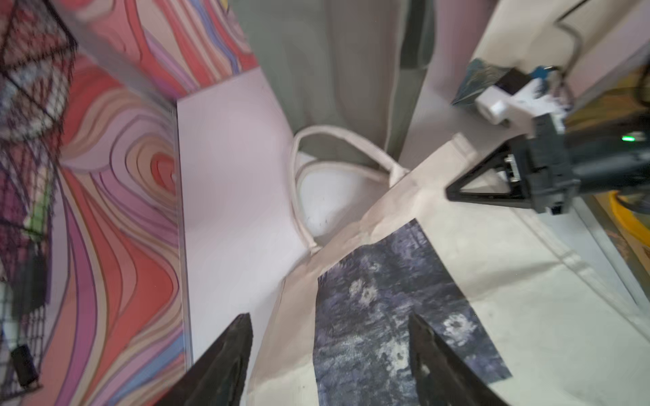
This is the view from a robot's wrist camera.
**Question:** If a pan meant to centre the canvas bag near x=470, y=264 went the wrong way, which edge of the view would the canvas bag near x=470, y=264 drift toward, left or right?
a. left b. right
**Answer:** b.

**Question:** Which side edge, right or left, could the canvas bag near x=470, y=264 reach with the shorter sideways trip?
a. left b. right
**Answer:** b.

